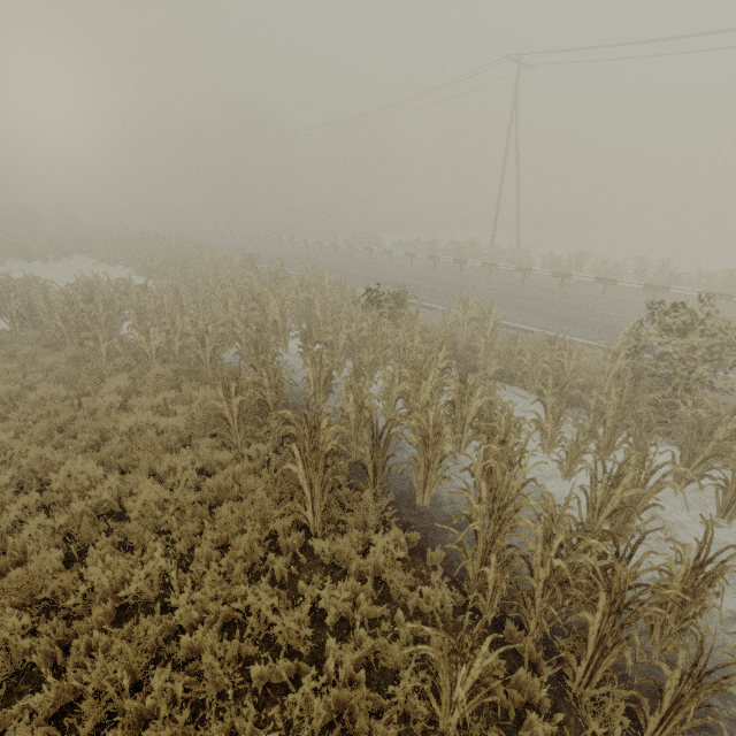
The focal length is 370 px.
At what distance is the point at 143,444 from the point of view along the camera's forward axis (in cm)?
672

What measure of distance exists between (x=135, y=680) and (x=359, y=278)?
18.8 meters

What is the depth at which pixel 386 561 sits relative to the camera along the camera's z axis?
5012 millimetres

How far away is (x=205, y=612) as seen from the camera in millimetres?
4402

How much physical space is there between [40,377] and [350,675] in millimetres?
10541

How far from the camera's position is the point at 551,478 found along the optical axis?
22.7 feet

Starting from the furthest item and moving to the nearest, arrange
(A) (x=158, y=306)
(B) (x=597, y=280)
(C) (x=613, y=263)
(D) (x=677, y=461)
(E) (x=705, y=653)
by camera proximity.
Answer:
(C) (x=613, y=263), (B) (x=597, y=280), (A) (x=158, y=306), (D) (x=677, y=461), (E) (x=705, y=653)

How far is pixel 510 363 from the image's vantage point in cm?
1005

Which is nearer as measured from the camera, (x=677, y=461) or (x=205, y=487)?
(x=205, y=487)

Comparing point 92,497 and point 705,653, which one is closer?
point 705,653

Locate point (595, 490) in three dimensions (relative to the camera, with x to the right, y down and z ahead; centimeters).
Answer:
(317, 171, 514)

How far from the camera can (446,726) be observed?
3504 millimetres

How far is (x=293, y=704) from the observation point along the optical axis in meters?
3.60

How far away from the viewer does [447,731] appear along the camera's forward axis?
3.47 metres

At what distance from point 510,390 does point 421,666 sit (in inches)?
287

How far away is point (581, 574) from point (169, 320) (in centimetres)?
1156

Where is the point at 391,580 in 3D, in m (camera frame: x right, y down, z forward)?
(0.32, 2.86, 4.96)

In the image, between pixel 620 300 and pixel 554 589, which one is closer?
pixel 554 589

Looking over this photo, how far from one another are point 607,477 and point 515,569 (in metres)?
1.90

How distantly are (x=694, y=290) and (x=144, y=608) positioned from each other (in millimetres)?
20530

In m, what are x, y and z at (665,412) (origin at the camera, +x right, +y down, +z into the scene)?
(6.65, 0.99, 8.23)

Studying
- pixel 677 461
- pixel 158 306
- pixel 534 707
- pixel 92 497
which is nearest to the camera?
pixel 534 707
